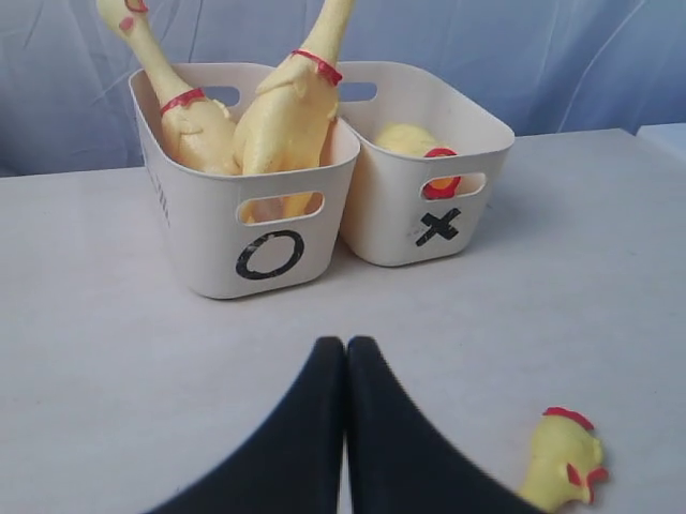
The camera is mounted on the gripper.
**i need the depth for pixel x=168, y=237**
50.5 centimetres.

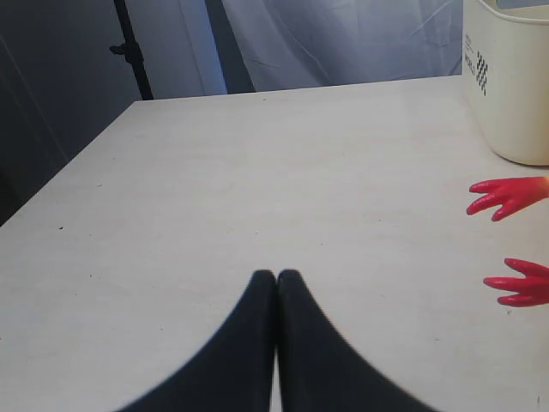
**i need the depth for pixel x=44, y=109**
118.6 centimetres.

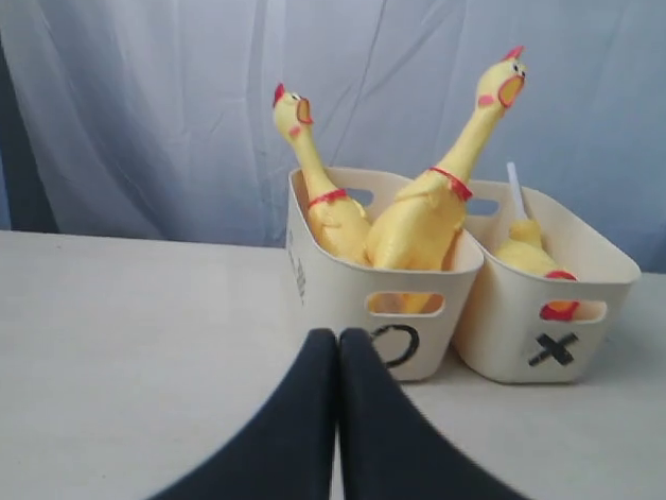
**i need the depth for pixel x=143, y=416**
47.1 centimetres.

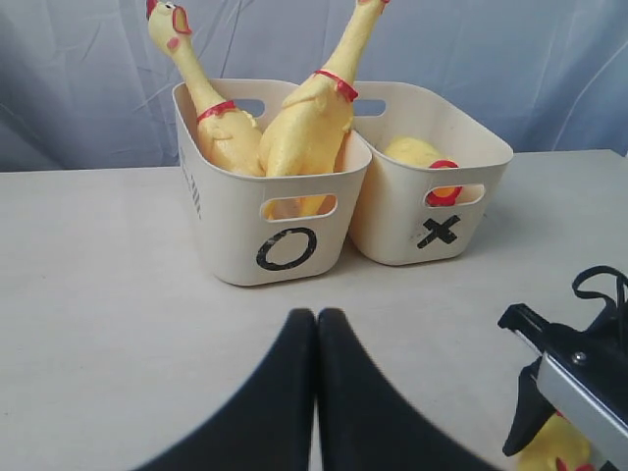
**i need the depth for pixel x=590, y=311**
56.6 centimetres.

